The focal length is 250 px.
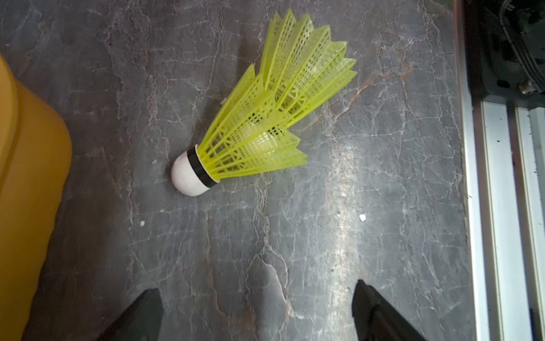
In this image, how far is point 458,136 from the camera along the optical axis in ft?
0.664

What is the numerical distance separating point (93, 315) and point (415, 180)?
22.9cm

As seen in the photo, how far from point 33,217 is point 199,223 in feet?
0.283

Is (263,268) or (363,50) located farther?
(363,50)

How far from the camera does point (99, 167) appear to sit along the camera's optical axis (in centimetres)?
15.9

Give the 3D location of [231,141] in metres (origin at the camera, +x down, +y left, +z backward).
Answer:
(-0.017, 0.025, -0.145)

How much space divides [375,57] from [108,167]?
21.7 cm

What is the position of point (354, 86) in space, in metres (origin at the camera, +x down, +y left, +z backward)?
(-0.062, -0.064, -0.198)

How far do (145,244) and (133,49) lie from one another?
13.4cm

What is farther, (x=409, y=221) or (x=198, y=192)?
(x=409, y=221)

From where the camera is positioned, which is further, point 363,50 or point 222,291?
point 363,50

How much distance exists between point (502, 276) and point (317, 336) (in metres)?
0.137

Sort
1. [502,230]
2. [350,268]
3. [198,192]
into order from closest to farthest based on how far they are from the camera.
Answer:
[198,192] < [350,268] < [502,230]

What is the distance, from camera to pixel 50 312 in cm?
14.1

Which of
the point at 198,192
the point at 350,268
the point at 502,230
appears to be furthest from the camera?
the point at 502,230

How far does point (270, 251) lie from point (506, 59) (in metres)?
0.237

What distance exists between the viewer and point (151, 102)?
172mm

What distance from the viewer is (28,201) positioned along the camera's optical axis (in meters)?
0.115

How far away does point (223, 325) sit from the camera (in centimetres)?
15.4

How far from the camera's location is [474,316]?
17.8 cm

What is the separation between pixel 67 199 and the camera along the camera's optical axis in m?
0.153

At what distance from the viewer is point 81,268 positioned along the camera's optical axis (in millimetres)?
148

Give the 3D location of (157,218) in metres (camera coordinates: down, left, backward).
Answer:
(0.029, 0.075, -0.159)
